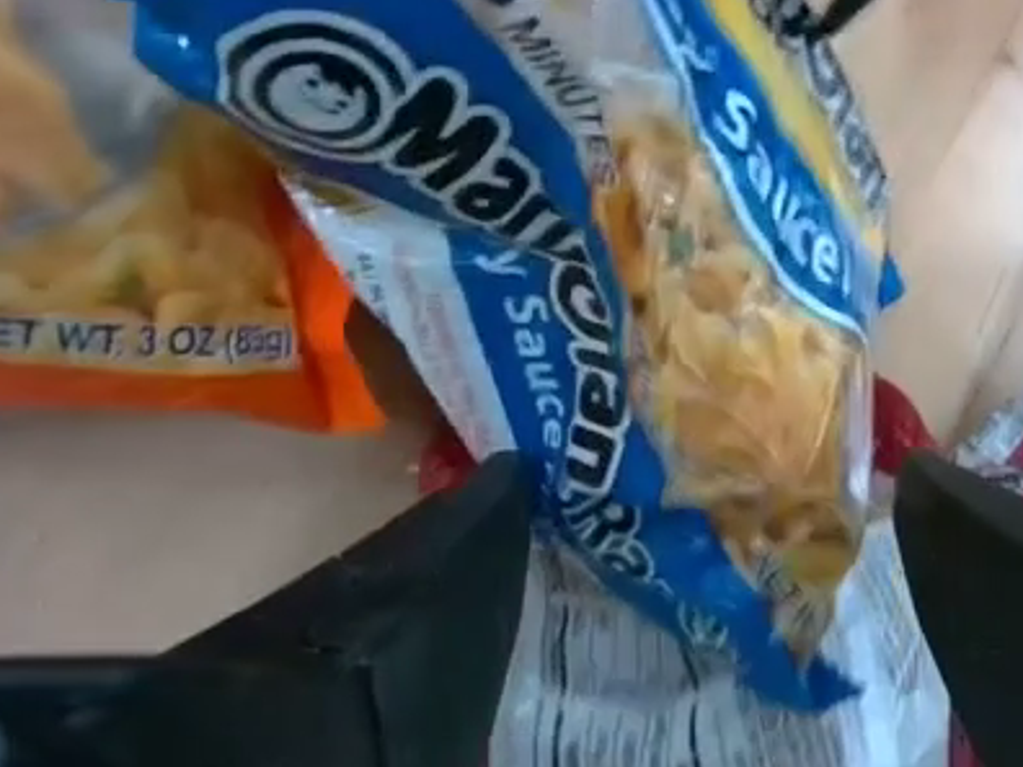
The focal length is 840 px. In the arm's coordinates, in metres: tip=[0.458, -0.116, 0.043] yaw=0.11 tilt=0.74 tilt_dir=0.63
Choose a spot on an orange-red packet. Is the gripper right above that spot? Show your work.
Orange-red packet: pixel (40, 205)
Where the gripper would land: (717, 486)
Gap right in the image: about -0.072 m
Gap up in the image: about 0.032 m
Image right, in the arm's axes = (cos(yaw), sin(yaw)) = (cos(0.11), sin(0.11)) = (0.994, 0.110)
Image up, in the arm's axes = (-sin(yaw), cos(yaw)) = (-0.110, 0.994)
Move = gap right * image right + gap up * image up = -0.072 * (0.994, 0.110) + 0.032 * (-0.110, 0.994) = (-0.075, 0.024) m
Target = tip + move = (0.458, -0.116) + (-0.075, 0.024) = (0.383, -0.092) m
Distance to move = sqrt((-0.075)^2 + 0.024^2) = 0.079 m
Lined up (within 0.02 m)? 0.079 >= 0.02, so no
